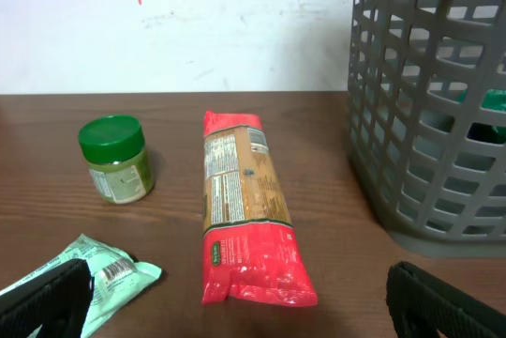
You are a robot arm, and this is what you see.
Q: If the gripper's shell got scuffed by the pale green soft pouch, which side, right or left in the camera's view, would the scuff most likely be on?
A: Left
Q: After a pan to centre the pale green soft pouch that goes twice as far as needed, on which side of centre does the pale green soft pouch end up, right or left?
A: Right
